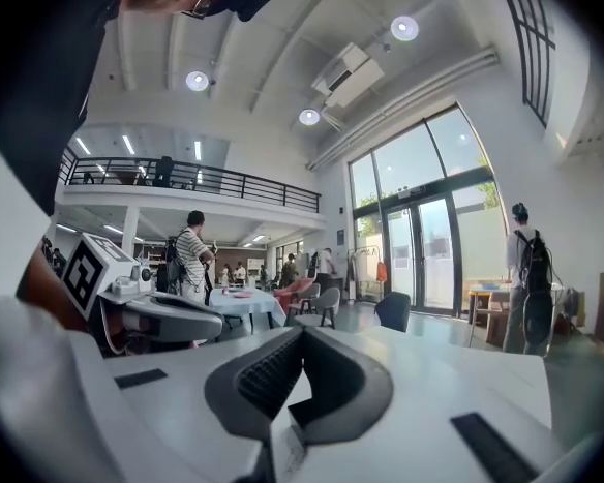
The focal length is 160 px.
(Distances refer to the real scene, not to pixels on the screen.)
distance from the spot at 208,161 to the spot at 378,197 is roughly 21 ft
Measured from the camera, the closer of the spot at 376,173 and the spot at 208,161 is the spot at 376,173.
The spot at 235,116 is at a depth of 14 ft.
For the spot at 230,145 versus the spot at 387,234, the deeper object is the spot at 230,145.
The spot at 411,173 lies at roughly 10 ft from the camera.
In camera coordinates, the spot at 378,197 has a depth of 13 ft.
